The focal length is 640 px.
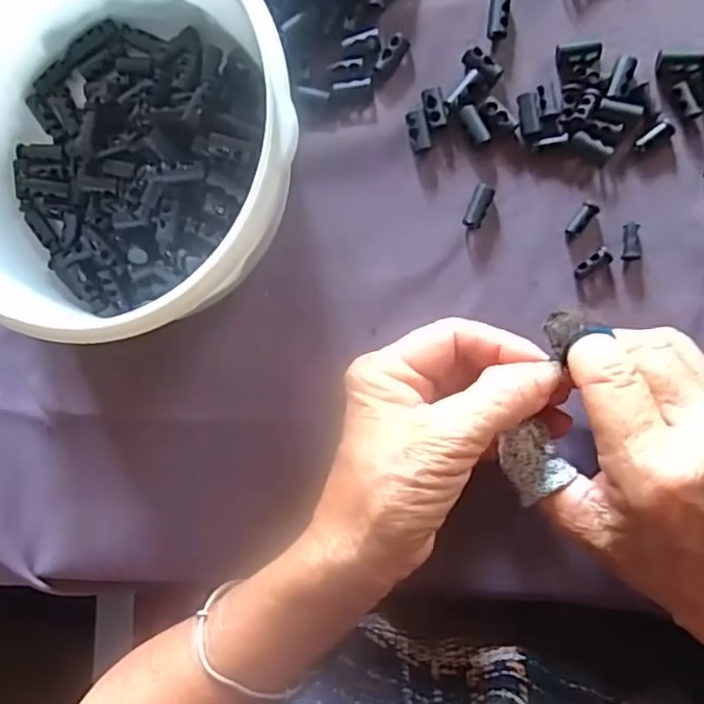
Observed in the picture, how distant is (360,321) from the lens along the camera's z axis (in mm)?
309

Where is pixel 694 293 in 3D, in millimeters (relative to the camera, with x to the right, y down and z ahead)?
(151, -24, 296)

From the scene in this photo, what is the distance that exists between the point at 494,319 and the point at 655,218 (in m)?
0.082

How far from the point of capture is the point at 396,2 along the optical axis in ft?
1.015

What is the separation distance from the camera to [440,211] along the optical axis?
30.8 cm

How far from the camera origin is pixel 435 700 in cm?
27.7

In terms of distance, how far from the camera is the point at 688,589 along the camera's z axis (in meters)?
0.232

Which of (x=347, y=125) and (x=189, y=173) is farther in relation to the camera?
(x=347, y=125)

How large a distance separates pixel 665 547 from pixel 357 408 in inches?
4.75

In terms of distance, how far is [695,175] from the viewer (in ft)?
0.977

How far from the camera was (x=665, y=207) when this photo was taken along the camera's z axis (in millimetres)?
299

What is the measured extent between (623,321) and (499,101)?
113 mm

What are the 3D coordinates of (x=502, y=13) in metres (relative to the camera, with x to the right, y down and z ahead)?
(0.065, -0.147, 0.301)

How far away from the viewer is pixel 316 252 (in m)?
0.309

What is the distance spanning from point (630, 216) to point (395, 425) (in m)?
0.152

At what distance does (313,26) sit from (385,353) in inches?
6.18

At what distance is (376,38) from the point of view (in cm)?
30.8

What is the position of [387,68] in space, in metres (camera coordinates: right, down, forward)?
(0.015, -0.128, 0.308)

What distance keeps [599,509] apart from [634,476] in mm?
31
